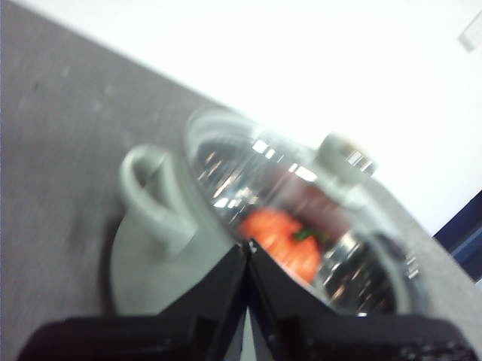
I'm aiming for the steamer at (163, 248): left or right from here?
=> left
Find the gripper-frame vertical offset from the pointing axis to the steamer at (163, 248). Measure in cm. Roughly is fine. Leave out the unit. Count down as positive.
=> 5
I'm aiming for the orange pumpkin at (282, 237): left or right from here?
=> right
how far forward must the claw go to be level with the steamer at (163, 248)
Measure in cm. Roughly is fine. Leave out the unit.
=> 8
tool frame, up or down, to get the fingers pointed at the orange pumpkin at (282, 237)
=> down
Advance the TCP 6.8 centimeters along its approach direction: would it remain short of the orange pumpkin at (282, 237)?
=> Yes.
